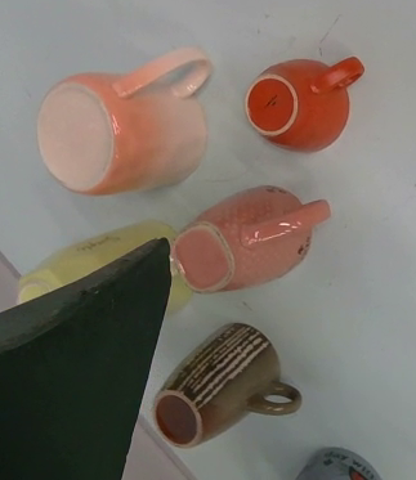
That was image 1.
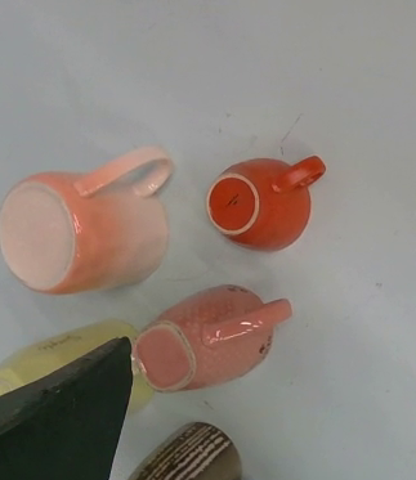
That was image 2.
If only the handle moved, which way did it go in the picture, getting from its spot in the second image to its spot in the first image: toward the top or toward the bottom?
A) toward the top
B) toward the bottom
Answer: A) toward the top
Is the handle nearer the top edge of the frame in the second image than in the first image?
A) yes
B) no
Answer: B) no
